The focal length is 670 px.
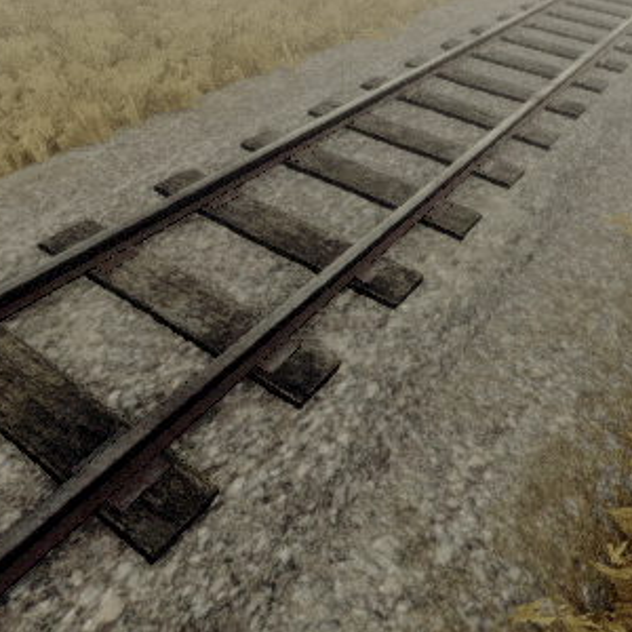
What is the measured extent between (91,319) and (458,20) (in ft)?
33.1

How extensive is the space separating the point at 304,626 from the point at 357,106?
5528 millimetres

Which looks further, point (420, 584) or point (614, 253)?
point (614, 253)

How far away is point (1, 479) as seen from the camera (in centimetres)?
373

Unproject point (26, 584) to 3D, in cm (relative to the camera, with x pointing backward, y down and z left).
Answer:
(-335, 120, 134)

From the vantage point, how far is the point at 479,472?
429cm

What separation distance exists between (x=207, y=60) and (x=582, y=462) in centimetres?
793

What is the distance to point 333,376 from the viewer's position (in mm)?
4541

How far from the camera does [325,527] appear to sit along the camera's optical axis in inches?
153

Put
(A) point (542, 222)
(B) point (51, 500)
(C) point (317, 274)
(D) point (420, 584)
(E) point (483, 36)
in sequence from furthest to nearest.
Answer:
1. (E) point (483, 36)
2. (A) point (542, 222)
3. (C) point (317, 274)
4. (D) point (420, 584)
5. (B) point (51, 500)

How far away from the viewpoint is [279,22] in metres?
10.7

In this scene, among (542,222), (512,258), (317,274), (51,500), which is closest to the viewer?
(51,500)

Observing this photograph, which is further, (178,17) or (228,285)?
(178,17)

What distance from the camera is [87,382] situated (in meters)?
4.28

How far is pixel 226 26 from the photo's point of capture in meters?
11.4

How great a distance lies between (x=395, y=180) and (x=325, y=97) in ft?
7.18

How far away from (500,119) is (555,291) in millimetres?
3110

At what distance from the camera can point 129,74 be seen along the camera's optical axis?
8244 millimetres

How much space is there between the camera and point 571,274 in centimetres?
597

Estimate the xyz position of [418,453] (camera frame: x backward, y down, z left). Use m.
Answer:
(-4.35, 0.80, -0.62)

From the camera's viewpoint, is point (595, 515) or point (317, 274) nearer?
point (595, 515)

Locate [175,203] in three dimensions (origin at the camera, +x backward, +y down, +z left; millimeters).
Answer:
(-5509, -958, 1167)

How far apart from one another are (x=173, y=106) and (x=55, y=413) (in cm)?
501
